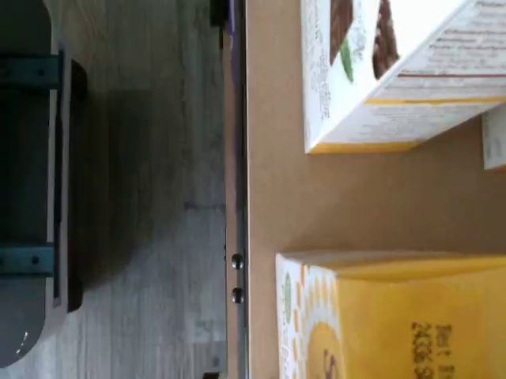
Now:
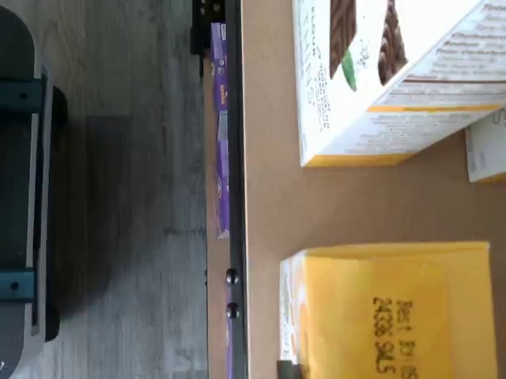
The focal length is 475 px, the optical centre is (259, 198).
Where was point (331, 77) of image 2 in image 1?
[331, 64]
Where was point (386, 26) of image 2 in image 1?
[380, 16]
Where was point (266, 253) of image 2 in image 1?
[269, 242]
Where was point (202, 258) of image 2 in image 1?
[221, 233]
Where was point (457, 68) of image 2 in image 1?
[455, 63]
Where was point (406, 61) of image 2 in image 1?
[398, 56]
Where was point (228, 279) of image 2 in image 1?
[233, 265]
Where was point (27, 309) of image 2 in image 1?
[48, 282]
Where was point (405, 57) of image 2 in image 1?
[397, 52]
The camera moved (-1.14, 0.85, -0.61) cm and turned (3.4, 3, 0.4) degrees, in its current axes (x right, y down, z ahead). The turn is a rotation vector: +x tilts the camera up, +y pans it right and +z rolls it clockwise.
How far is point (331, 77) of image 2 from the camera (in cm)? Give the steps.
Same point in image 1: (331, 64)
Lens distortion: small
With the camera's turn undone = (331, 64) rotated by (-3.4, -3, -0.4) degrees = (304, 94)
Shift in x = 304 - 331 = -27 px
Pixels from centre = 304 - 259 = 45 px
Depth = (focal length * move right - pixels from centre * move ahead) / shift = (475 * (-1.14) - 45 * (-0.61)) / (-27) = (-541.5 - (-27.45)) / (-27) = -514.05 / (-27) = 19.0 cm
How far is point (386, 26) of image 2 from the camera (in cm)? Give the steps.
Same point in image 1: (380, 16)
Lens distortion: small
With the camera's turn undone = (380, 16) rotated by (-3.4, -3, -0.4) degrees = (351, 49)
Shift in x = 351 - 386 = -35 px
Pixels from centre = 351 - 259 = 92 px
Depth = (focal length * move right - pixels from centre * move ahead) / shift = (475 * (-1.14) - 92 * (-0.61)) / (-35) = (-541.5 - (-56.12)) / (-35) = -485.38 / (-35) = 13.9 cm
